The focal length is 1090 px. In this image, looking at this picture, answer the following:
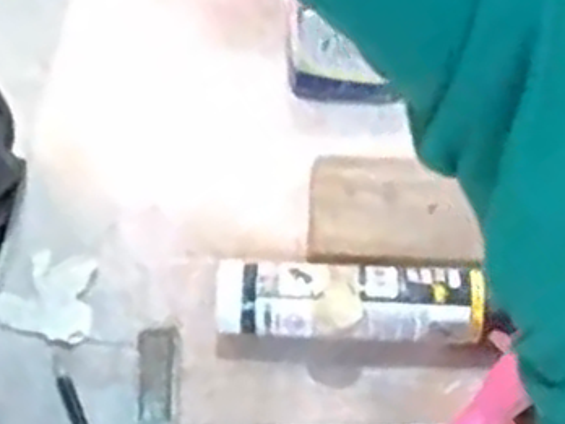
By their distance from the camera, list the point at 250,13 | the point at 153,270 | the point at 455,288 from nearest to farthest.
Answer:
the point at 455,288 < the point at 153,270 < the point at 250,13

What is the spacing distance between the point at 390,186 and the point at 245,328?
15.6 cm

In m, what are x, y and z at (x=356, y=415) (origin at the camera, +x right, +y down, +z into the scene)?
(0.048, 0.132, 0.702)

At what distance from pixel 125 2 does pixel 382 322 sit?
1.390 ft

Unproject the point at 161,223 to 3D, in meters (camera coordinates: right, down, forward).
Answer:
(-0.087, 0.009, 0.798)

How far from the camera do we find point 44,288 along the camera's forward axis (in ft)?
2.482

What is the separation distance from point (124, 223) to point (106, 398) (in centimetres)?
14.2

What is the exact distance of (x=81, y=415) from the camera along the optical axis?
70.4 centimetres

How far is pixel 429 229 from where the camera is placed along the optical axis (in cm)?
74.9

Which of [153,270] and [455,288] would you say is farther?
[153,270]

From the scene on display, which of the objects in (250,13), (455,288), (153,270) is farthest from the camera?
(250,13)

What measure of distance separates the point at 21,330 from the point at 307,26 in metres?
0.292

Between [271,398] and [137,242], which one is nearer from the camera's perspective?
[271,398]

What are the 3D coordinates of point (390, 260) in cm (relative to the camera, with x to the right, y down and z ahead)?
(7.4, 3.3, 73.6)

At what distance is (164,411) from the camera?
0.704m

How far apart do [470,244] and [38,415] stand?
0.305 metres

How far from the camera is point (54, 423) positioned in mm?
704

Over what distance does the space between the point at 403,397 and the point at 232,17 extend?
0.388 meters

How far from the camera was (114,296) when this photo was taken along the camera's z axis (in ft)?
2.475

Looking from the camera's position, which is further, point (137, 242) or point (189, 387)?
point (137, 242)

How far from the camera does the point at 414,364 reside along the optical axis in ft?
2.358

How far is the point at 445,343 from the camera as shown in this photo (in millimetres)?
713

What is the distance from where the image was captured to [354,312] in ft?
2.256
